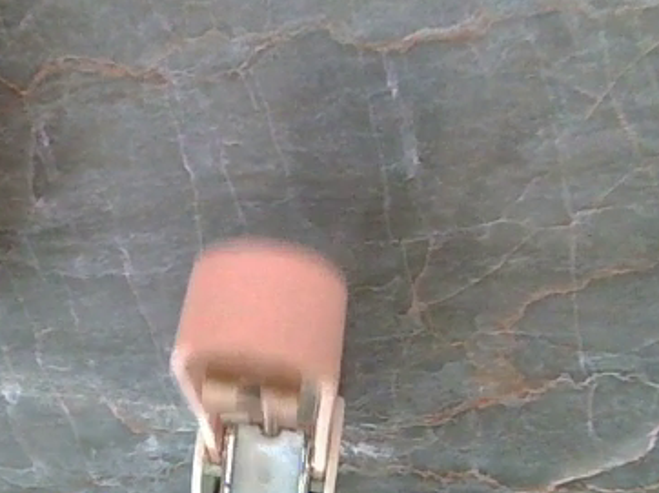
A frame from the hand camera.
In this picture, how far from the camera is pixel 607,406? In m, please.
0.152 metres
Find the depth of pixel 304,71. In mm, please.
141 millimetres
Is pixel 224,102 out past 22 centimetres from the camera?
nope
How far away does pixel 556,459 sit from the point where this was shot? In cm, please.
15.5 centimetres
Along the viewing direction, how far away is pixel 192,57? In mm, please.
141 millimetres
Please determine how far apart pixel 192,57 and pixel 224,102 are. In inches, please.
0.4 inches
